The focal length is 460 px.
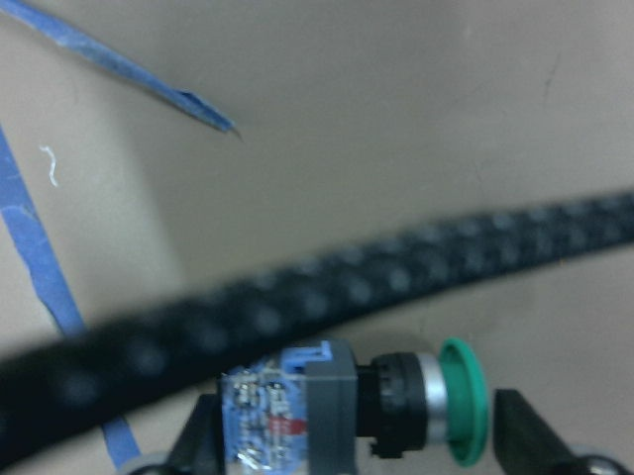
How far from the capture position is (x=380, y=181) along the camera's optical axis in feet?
0.49

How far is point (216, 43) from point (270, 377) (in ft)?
0.33

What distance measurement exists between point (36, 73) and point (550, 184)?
16.7cm

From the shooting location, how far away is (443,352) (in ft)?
0.50

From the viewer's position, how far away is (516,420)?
4.74 inches

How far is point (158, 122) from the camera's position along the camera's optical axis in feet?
0.46

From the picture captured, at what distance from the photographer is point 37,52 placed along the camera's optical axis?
0.13 metres

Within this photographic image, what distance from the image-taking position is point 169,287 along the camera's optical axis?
150 mm

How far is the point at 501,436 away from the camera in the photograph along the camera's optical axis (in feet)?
0.42

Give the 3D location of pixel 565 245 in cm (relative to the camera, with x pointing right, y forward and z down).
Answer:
(8.7, 16.3, 0.2)

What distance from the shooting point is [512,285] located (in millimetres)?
164

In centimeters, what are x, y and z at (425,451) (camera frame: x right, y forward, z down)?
(4.0, 17.3, 8.0)

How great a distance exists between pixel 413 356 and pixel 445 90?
0.283ft

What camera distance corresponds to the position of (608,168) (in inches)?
6.28

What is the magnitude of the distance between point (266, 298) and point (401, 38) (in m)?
0.09

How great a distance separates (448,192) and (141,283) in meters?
0.10

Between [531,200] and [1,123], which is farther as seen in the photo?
[531,200]

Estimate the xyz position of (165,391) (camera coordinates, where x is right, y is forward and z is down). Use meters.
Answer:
(-0.048, 0.145, 0.048)

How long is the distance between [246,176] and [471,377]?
93mm
